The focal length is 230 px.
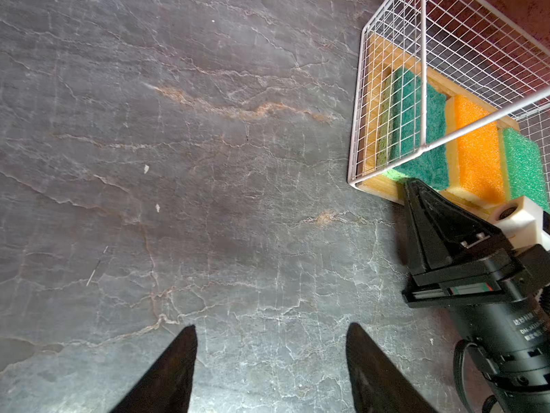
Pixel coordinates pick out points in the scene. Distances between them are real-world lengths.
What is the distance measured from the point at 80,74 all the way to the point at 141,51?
0.048m

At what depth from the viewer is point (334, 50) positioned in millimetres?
269

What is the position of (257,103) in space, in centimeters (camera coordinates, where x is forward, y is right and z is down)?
(21.9, -1.7, -9.1)

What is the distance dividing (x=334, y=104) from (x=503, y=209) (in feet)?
0.681

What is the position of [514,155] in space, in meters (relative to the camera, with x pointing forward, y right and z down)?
(0.304, 0.308, -0.061)

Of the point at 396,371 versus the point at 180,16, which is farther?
the point at 180,16

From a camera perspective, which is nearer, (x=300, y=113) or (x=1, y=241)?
(x=1, y=241)

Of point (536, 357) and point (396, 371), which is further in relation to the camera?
point (536, 357)

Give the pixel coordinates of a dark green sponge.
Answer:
(414, 136)

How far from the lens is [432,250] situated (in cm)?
19.6

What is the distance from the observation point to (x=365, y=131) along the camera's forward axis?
240mm

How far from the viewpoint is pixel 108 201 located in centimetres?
16.1

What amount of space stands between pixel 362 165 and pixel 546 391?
192 millimetres

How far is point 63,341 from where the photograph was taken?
139 mm

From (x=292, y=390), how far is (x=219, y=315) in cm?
8.0

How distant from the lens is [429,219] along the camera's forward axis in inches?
8.20

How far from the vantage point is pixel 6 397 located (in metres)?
0.126

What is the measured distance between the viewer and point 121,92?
17.7cm
